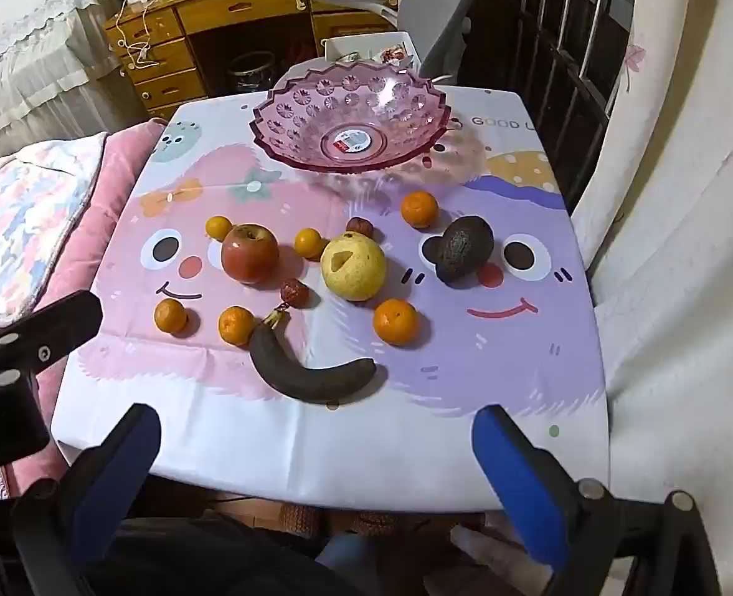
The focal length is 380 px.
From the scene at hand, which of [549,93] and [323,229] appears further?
[549,93]

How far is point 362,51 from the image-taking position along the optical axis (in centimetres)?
95.3

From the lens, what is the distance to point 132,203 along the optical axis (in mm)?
507

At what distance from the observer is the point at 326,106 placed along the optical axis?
548 mm

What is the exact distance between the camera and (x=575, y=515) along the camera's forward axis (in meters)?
0.07

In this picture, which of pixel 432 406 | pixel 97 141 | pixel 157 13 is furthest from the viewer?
pixel 157 13

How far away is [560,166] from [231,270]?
68.7cm

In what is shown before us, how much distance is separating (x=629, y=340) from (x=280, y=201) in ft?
1.46

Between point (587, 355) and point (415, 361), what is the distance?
19.8 centimetres

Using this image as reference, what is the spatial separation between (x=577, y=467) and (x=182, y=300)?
48.1 cm

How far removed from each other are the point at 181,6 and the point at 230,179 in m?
1.07

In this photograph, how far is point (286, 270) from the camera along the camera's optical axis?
43.3 centimetres

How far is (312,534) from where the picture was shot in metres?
0.80

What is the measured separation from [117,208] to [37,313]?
0.78 metres

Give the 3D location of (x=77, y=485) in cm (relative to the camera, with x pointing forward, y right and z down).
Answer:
(6.5, -6.9, 4.7)

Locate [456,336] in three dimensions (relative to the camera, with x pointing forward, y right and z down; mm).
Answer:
(388, 94, 40)

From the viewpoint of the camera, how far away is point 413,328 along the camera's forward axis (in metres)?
0.37

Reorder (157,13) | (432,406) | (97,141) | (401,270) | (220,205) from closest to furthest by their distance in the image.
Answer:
(432,406)
(401,270)
(220,205)
(97,141)
(157,13)

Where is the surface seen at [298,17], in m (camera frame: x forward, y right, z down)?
(1.130, -0.216, -1.051)

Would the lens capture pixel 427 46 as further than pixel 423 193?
Yes

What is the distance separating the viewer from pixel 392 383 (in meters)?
0.37

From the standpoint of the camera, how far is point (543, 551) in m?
0.07
